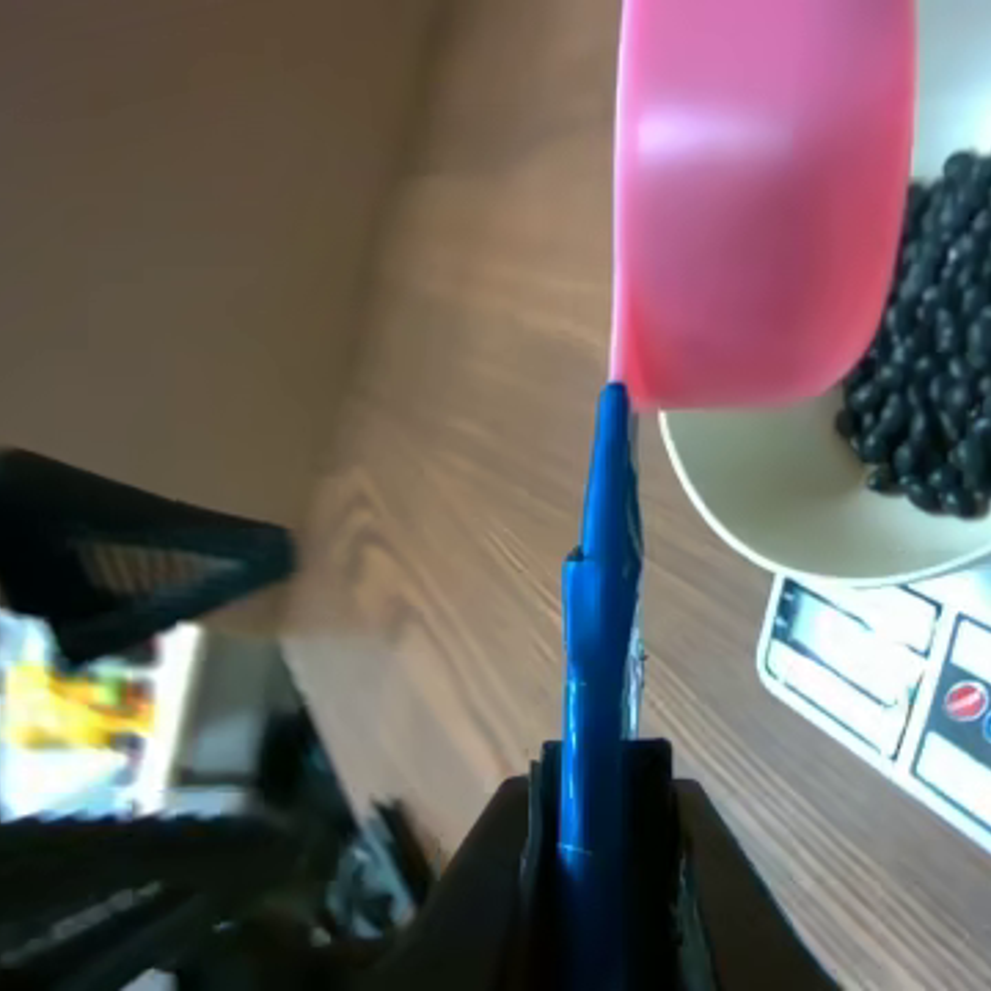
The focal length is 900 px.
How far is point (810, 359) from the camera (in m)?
0.126
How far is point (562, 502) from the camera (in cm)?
51.3
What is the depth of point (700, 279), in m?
0.119
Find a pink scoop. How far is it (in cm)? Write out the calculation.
Pixel: (766, 83)
Edge pixels: (614, 201), (903, 205)
Apparent size = sqrt((903 - 614)^2 + (205 - 201)^2) = 289 px
Real size: about 3.8 cm
Distance from the camera = focal length * real size / apparent size = 900 * 3.8 / 289 = 11.8 cm
